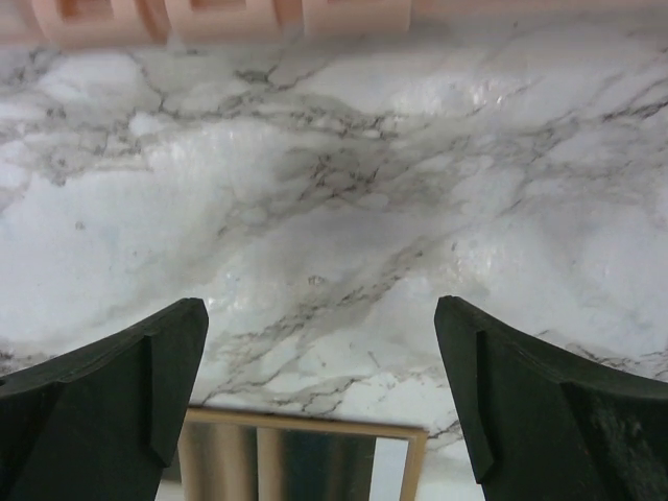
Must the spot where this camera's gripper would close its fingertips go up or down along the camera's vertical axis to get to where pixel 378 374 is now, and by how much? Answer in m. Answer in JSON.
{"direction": "down", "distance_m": 0.043}

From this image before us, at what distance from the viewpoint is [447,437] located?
223 millimetres

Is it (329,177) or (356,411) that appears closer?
(329,177)

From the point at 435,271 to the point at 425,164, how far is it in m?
0.05

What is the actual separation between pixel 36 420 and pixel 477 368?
3.81 inches

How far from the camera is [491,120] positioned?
170mm

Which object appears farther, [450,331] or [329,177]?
[329,177]

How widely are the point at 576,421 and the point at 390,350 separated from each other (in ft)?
0.47

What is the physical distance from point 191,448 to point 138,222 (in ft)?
0.42

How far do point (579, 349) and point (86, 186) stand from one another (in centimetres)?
24.9

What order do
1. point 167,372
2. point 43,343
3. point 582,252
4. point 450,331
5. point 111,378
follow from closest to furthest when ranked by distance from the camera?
1. point 111,378
2. point 167,372
3. point 450,331
4. point 582,252
5. point 43,343

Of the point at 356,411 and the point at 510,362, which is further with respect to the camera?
the point at 356,411

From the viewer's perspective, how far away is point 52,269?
0.659 ft

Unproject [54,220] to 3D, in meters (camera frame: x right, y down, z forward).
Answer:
(-0.134, -0.015, 0.192)

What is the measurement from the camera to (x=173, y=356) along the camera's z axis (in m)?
0.12

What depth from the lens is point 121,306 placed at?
0.21m

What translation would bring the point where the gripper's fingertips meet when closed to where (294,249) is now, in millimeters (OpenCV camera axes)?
(-14, -21, 43)

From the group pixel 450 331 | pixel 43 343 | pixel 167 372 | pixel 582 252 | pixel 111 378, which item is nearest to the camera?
pixel 111 378

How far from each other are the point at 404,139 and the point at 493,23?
0.180ft

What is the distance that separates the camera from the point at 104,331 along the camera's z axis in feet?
0.69

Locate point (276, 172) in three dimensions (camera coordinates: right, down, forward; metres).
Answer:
(-0.027, -0.035, 0.181)

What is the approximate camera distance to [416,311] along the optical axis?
199 millimetres

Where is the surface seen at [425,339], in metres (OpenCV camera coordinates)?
(0.044, 0.043, 0.204)

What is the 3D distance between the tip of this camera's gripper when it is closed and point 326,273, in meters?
0.05

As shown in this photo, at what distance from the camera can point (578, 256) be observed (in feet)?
0.61

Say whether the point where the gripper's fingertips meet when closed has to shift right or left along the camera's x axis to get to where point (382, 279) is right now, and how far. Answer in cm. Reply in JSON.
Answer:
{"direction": "right", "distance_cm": 2.8}

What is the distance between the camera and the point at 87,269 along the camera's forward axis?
0.656 ft
